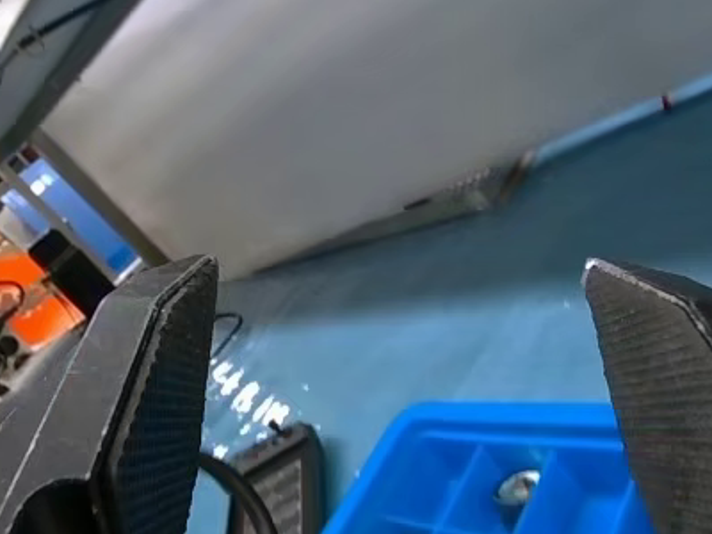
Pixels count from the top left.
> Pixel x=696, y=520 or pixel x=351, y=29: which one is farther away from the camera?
pixel x=351, y=29
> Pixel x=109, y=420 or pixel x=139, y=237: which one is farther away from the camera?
pixel x=139, y=237
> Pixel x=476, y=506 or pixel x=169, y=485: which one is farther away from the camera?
pixel x=476, y=506
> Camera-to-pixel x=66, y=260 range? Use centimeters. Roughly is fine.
110
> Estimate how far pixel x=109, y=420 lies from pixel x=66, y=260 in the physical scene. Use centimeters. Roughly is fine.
112
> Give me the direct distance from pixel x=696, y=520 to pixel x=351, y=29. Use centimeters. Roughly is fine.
72
